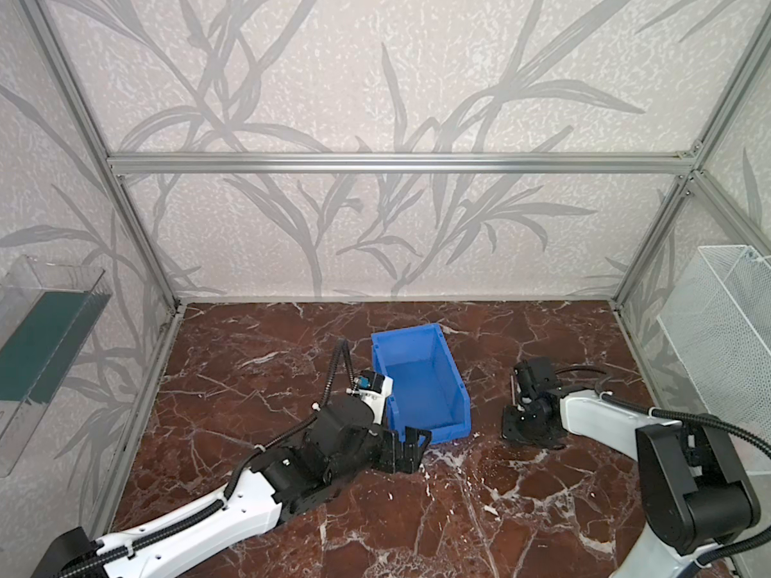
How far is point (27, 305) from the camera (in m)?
0.773
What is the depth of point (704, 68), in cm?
85.0
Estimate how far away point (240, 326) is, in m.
1.188
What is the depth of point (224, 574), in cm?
82.0
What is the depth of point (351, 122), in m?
0.925
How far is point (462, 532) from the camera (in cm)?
86.5
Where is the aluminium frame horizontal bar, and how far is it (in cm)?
(651, 163), 95.6 cm
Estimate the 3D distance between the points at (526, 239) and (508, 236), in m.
0.046
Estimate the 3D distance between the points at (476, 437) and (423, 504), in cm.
18.7
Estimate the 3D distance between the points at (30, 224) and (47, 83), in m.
0.254
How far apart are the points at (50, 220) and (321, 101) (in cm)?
53.2
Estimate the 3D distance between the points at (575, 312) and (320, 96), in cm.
79.9
